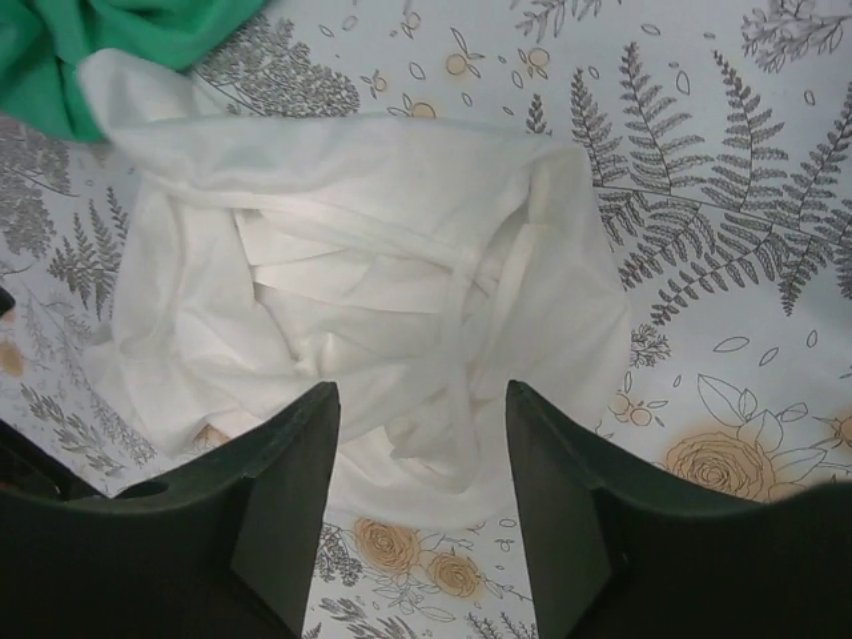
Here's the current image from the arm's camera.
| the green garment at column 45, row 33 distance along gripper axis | 20 cm |
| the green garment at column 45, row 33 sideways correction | 19 cm left |
